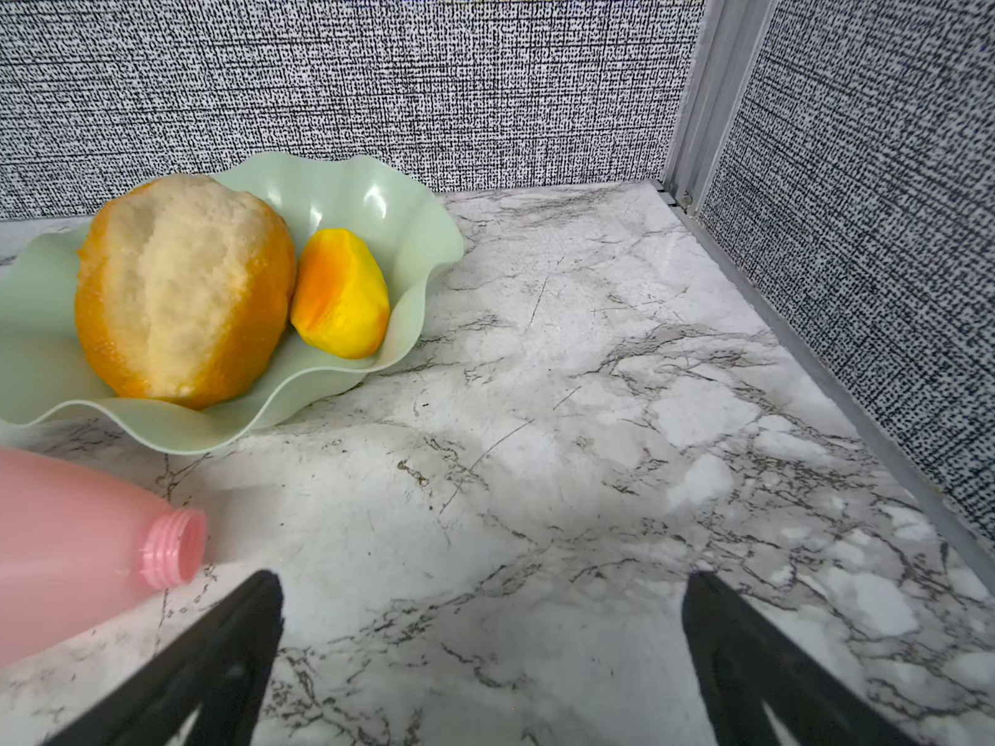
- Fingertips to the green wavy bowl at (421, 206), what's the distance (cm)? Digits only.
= 22.1
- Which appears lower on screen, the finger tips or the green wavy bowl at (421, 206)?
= the finger tips
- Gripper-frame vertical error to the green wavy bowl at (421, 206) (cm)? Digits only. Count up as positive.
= 5.3
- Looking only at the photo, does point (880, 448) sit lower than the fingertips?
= no
